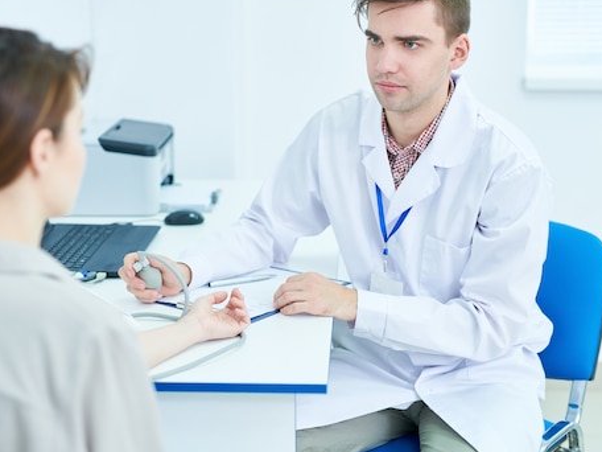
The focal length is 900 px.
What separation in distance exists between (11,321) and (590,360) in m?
1.23

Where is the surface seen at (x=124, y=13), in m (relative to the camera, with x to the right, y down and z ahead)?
(-0.54, -0.64, 2.74)

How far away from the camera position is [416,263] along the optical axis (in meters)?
1.78

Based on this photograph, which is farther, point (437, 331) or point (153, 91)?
point (153, 91)

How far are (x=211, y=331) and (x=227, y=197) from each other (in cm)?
107

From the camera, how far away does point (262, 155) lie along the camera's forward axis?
3.06m

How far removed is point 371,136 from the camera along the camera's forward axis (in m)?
1.84

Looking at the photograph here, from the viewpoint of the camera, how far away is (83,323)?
94cm

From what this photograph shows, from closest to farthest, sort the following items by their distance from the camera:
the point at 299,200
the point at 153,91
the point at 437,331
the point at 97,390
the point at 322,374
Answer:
1. the point at 97,390
2. the point at 322,374
3. the point at 437,331
4. the point at 299,200
5. the point at 153,91

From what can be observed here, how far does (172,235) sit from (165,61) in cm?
84

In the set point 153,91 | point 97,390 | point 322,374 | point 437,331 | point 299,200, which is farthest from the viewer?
point 153,91

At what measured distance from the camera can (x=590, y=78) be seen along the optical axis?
2870 millimetres

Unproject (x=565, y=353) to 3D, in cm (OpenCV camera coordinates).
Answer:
(53, 25, 181)

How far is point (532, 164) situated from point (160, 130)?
1.13m

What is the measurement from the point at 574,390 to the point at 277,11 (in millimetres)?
1613

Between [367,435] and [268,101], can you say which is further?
[268,101]

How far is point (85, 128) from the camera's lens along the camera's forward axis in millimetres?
2394

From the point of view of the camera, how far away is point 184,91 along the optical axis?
2784 mm

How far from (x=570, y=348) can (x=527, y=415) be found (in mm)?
235

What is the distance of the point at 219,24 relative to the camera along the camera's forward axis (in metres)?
2.73

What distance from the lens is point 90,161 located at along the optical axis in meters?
2.26

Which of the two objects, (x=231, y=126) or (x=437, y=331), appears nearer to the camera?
(x=437, y=331)

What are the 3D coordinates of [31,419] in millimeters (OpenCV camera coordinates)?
(-278, 199, 929)
